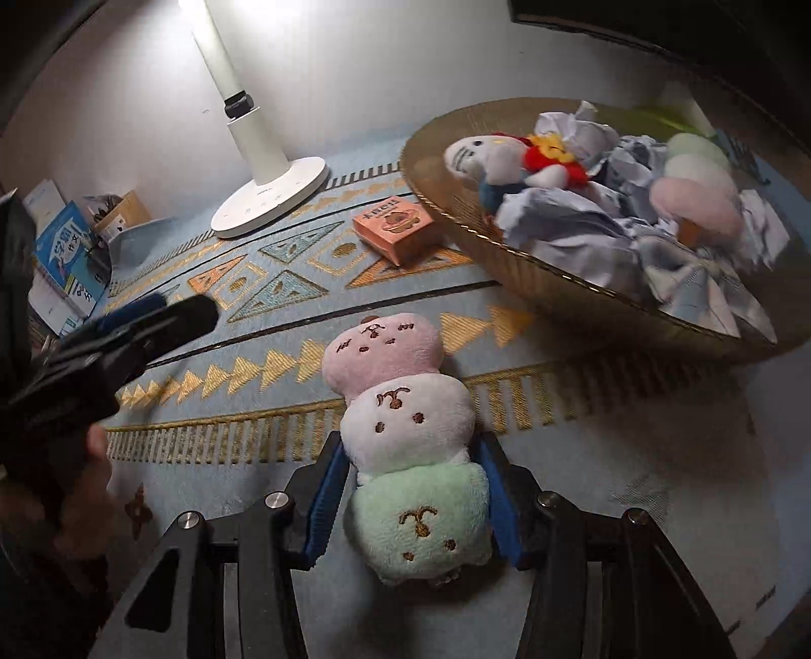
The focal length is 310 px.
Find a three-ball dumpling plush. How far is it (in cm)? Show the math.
Position in the image: (406, 422)
Opposite edges: (342, 439), (474, 410)
Apparent size = sqrt((474 - 342)^2 + (439 - 410)^2) = 135 px
Physical size ≈ 4.8 cm
Depth = focal length * physical size / apparent size = 310 * 4.8 / 135 = 11.0 cm
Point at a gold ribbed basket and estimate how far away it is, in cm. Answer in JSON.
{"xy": [561, 294], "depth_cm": 8.1}
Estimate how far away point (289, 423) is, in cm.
14.7
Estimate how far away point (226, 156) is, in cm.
32.3
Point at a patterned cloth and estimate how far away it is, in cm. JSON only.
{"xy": [218, 424], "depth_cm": 15.6}
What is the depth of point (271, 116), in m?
0.289
